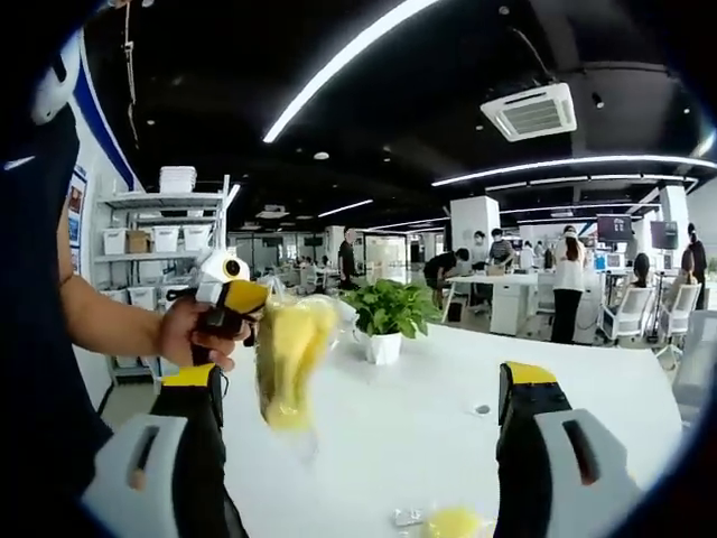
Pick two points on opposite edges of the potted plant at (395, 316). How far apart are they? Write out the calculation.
Actual size ≈ 27.8 cm
Opposite edges: (360, 331), (431, 301)
Size in pixels = √((431 − 360)² + (331 − 301)²) = 77 px
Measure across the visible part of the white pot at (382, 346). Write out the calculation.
Actual size ≈ 12.2 cm
Opposite edges: (366, 349), (399, 349)
Size in pixels = 399 − 366 = 33 px
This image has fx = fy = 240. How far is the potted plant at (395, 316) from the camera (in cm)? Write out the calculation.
Distance from the camera = focal length × actual size ÷ size in pixels = 240 × 27.8 ÷ 77 = 86.6 cm
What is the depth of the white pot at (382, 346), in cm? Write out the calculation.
Distance from the camera = focal length × actual size ÷ size in pixels = 240 × 12.2 ÷ 33 = 88.7 cm
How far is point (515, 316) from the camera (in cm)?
256.1
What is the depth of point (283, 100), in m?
2.034
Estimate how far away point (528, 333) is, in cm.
249.2
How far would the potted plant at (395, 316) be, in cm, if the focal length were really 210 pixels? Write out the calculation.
Distance from the camera = focal length × actual size ÷ size in pixels = 210 × 27.8 ÷ 77 = 75.8 cm
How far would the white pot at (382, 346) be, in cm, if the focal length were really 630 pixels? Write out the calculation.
Distance from the camera = focal length × actual size ÷ size in pixels = 630 × 12.2 ÷ 33 = 232.9 cm
